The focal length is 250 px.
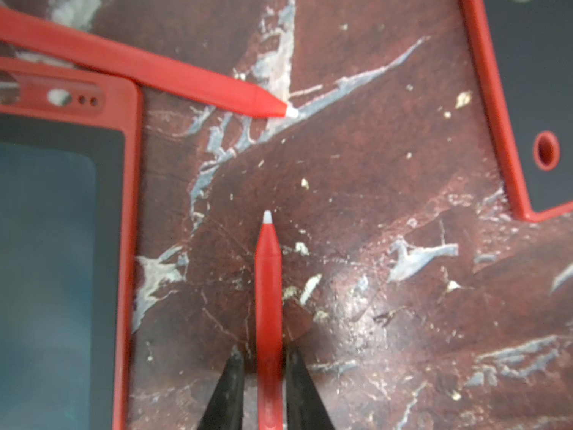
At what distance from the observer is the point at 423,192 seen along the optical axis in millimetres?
92

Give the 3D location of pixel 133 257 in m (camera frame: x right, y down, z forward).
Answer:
(-0.055, 0.014, 0.087)

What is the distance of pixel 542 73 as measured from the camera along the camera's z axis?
85mm

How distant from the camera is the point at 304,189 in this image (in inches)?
3.50

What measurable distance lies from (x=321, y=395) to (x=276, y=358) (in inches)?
1.03

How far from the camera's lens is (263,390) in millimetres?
93

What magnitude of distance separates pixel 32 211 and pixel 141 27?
69 mm

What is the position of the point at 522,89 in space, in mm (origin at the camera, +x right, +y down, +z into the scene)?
(72, -36, 85)

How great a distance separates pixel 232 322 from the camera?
0.094 metres

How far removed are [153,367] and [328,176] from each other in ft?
0.308

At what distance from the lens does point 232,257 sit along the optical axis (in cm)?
9.0

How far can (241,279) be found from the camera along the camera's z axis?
0.092 m

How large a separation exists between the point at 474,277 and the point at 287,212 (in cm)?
7.0

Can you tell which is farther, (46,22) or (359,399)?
(359,399)

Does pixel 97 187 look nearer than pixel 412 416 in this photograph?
Yes

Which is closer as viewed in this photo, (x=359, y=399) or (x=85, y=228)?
(x=85, y=228)

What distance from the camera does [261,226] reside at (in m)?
0.087

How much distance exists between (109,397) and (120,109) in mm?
99

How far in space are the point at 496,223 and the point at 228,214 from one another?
93 mm

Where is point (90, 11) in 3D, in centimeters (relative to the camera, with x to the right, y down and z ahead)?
(-6.3, -6.1, 7.6)

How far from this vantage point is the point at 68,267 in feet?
0.273
